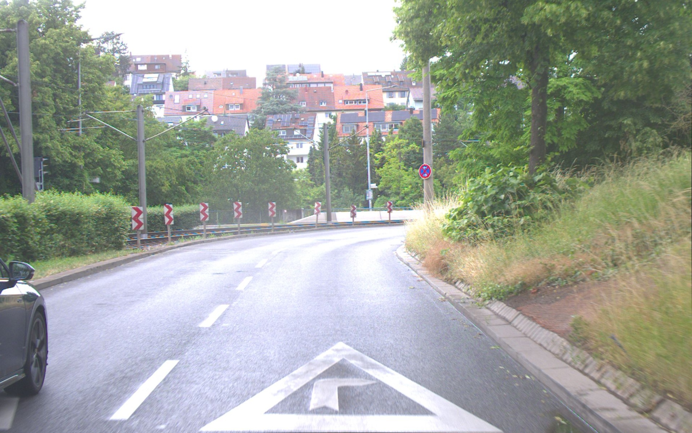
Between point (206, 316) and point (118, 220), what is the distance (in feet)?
53.5

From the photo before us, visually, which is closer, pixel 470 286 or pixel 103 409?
pixel 103 409

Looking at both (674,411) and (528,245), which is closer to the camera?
(674,411)

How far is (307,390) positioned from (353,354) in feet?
7.59

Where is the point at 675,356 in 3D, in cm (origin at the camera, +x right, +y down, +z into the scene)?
(228, 98, 847)

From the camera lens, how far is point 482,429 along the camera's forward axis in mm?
8479

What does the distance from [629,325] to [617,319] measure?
23cm

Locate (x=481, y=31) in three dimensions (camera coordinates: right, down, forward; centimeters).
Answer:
(230, -300, 2064)

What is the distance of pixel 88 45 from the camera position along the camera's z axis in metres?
73.3

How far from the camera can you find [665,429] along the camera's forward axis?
25.3 ft

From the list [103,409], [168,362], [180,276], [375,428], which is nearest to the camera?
[375,428]

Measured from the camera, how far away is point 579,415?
888 cm

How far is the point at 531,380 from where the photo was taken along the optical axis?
10841mm

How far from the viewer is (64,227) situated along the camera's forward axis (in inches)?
1095

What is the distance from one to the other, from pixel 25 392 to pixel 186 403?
4.10 ft

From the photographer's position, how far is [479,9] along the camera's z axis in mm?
19585

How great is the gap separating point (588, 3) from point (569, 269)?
522 centimetres

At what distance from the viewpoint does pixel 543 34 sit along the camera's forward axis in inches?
805

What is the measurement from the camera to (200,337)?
45.9ft

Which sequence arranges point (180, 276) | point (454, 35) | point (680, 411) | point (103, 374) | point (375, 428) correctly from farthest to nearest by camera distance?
point (180, 276)
point (454, 35)
point (103, 374)
point (375, 428)
point (680, 411)

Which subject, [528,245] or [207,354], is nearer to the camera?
[207,354]

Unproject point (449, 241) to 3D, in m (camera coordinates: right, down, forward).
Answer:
(2.02, 0.56, 23.58)

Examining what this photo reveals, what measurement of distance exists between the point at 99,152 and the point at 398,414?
65075 millimetres
